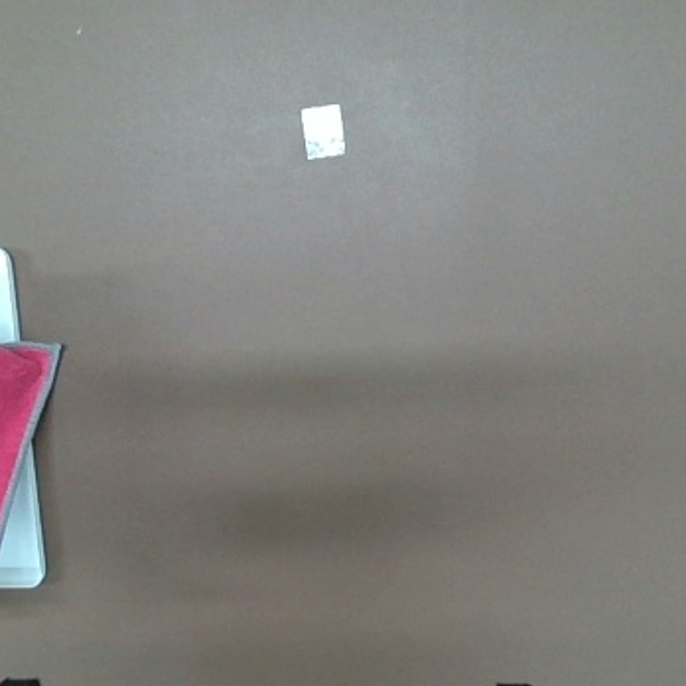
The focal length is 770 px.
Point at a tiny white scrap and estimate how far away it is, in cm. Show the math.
Location: (324, 131)
Edges: (320, 107), (326, 158)
Size in the image = √((326 − 320)² + (158 − 107)²) = 51 px
Actual size ≈ 3.1 cm
Depth = focal length × actual size / size in the image = 770 × 3.1 / 51 = 46.8 cm
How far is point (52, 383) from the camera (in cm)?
52.0
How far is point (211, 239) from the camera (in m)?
0.499
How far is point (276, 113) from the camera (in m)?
0.481
